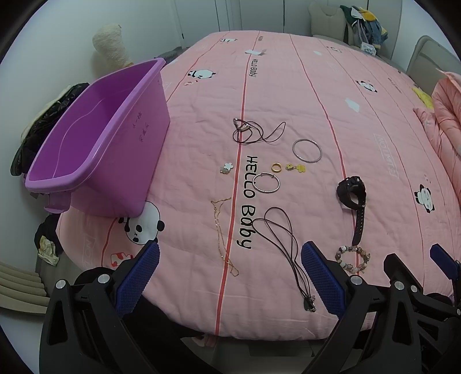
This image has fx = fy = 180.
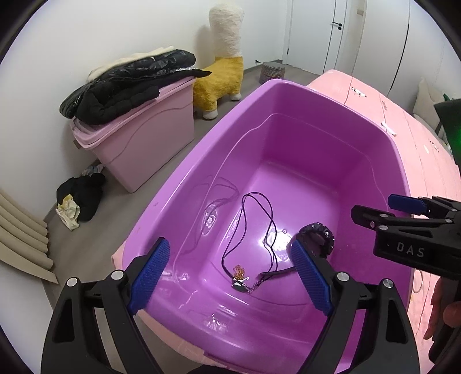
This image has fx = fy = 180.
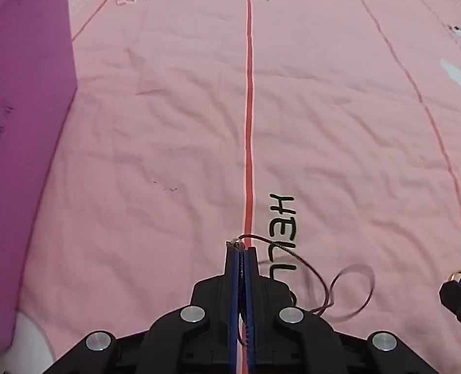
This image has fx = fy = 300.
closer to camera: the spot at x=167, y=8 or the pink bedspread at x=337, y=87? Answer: the pink bedspread at x=337, y=87
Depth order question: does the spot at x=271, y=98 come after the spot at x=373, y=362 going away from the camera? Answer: yes
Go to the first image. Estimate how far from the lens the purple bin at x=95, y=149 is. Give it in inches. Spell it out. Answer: six inches
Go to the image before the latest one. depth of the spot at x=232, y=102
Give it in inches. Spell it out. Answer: fifty-six inches
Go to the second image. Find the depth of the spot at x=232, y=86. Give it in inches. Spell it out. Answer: forty-nine inches
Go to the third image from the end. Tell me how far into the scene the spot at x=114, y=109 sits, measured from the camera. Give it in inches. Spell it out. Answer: sixteen inches
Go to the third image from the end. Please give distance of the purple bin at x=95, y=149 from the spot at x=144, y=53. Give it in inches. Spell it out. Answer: ninety-eight inches
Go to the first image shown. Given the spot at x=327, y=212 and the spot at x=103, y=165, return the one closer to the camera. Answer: the spot at x=103, y=165
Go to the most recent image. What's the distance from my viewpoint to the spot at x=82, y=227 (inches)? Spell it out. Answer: nine inches
